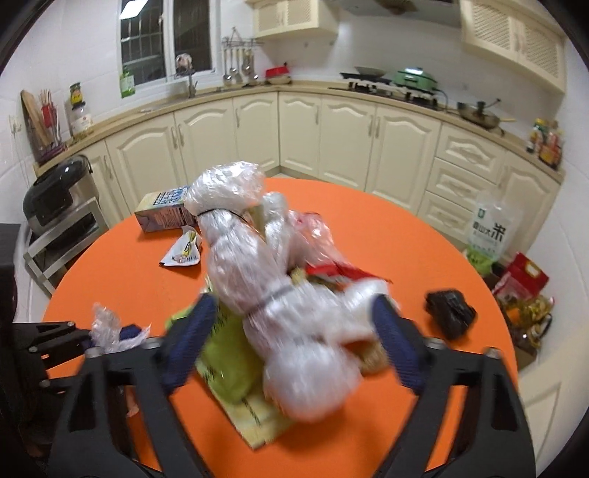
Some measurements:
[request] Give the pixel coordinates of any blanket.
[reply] No blanket in view
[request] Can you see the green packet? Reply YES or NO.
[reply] YES
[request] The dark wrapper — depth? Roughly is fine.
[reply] 160 mm
